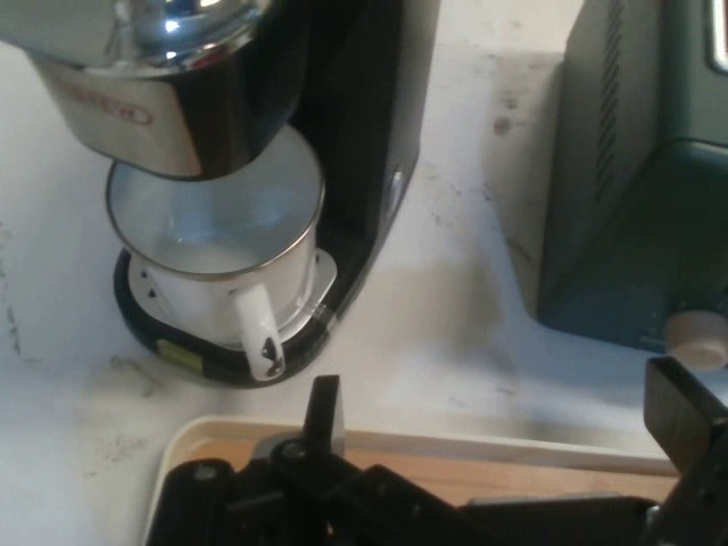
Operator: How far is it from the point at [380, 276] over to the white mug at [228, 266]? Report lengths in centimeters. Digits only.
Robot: 12.8
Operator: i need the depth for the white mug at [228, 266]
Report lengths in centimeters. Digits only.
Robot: 27.0
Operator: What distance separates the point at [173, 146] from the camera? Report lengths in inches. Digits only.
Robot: 7.9
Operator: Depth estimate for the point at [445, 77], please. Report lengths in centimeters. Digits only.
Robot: 45.8
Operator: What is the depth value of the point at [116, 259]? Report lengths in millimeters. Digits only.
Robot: 375
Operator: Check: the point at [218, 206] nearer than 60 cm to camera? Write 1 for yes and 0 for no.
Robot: 1
